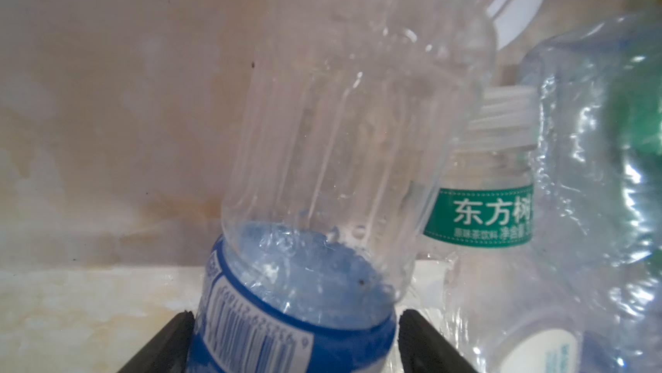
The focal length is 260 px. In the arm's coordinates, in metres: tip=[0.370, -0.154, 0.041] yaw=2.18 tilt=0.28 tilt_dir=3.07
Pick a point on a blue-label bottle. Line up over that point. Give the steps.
Blue-label bottle: pixel (281, 360)
Going straight down, the gripper lands at: (281, 278)
Error right in the picture ≈ -0.008 m
Error up in the picture ≈ 0.020 m, after correcting for the viewing angle (in raw pixels, the point is below the landing spot)
Picture right, in the arm's axes = (cos(yaw), sin(yaw)) = (cos(2.18), sin(2.18)) = (-0.572, 0.820)
Picture up, in the arm's axes = (-sin(yaw), cos(yaw)) = (-0.820, -0.572)
Move = error right × picture right + error up × picture up = -0.008 × (-0.572, 0.820) + 0.020 × (-0.820, -0.572) = (-0.012, -0.018) m
New position = tip + move = (0.370, -0.154) + (-0.012, -0.018) = (0.358, -0.172) m
Distance to move = √((-0.012)² + (-0.018)²) = 0.022 m
Lined up to begin with (within 0.02 m)? 0.022 ≥ 0.02, so no
